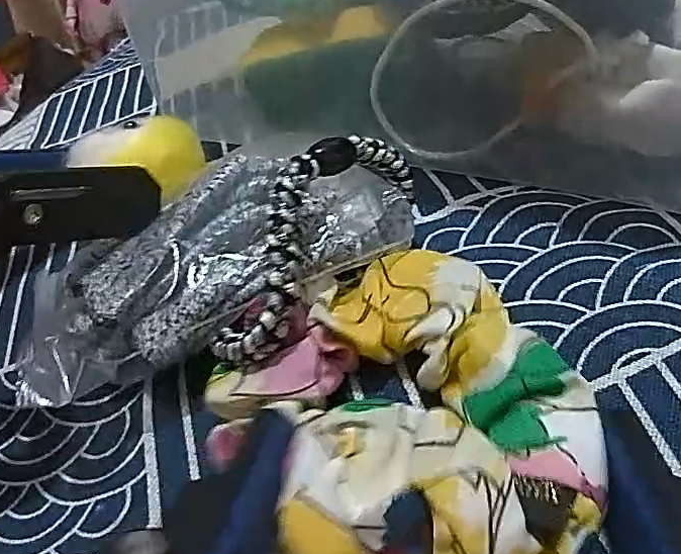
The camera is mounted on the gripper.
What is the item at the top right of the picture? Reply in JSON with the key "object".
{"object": "clear plastic bag with items inside"}
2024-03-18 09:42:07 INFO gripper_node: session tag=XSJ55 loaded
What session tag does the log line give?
The session tag is XSJ55.
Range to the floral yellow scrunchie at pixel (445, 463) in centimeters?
Approximately 10.1cm.
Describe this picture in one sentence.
A colorful fabric scrunchie, a black and white braided cord loop and some items in clear plastic bags lie on a navy cloth with white line patterns.
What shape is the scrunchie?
A puffy ring
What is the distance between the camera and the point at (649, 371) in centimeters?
Approximately 12.6cm.
